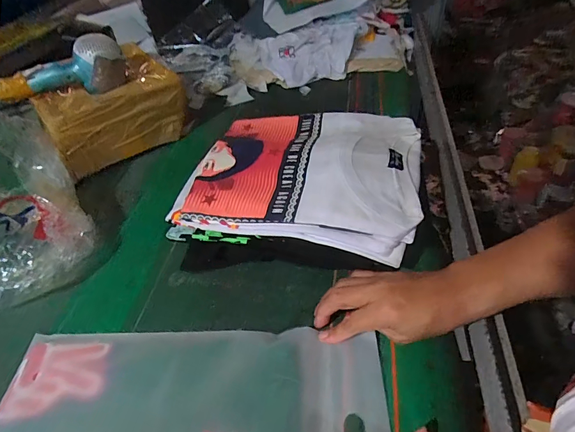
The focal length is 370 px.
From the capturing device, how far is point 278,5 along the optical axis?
893 millimetres

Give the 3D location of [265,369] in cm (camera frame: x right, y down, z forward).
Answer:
(-2.1, 14.8, 35.9)

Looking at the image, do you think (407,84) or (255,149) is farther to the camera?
(407,84)

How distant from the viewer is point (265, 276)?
45.2cm

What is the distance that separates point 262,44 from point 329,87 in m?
0.173

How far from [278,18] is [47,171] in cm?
61.2

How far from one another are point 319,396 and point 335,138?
30.3cm

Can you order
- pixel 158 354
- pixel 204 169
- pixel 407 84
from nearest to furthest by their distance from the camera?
1. pixel 158 354
2. pixel 204 169
3. pixel 407 84

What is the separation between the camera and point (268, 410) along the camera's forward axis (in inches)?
13.21

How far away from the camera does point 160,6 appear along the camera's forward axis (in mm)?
889

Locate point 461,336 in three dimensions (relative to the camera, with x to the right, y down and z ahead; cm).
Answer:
(17.6, 12.2, 37.7)

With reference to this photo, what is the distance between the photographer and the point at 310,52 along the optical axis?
789 millimetres

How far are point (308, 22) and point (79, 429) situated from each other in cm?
81.6

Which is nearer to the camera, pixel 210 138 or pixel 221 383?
pixel 221 383

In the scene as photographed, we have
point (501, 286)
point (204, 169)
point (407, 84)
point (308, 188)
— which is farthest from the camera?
point (407, 84)

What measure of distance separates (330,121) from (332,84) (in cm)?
32.2

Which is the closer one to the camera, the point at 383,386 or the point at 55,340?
the point at 383,386

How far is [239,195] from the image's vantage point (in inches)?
17.48

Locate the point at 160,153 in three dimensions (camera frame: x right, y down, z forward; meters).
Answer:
(-0.226, -0.112, 0.665)

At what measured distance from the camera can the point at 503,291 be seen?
341 mm

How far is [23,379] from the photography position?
14.51 inches

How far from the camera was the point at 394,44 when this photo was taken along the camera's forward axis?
880 millimetres

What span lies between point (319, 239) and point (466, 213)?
0.753 ft
